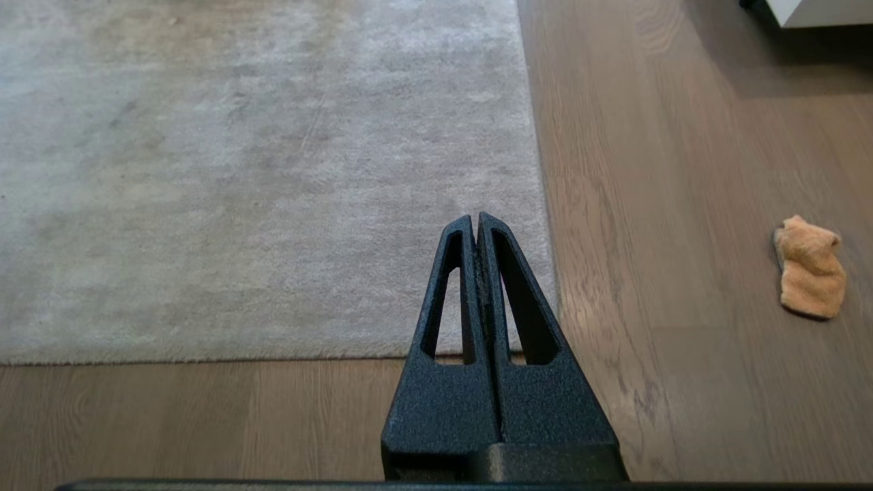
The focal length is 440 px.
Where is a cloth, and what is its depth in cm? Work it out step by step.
Pixel: (810, 268)
Opposite edges: (806, 221), (816, 317)
Span in pixels = sqrt((816 - 806)**2 + (317 - 221)**2) = 97 px
Real span ~ 15.6 cm
Depth = focal length * real span / span in pixels = 440 * 15.6 / 97 = 70.8 cm
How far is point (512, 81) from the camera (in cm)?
94.5
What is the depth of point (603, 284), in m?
0.741
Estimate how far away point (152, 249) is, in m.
0.796
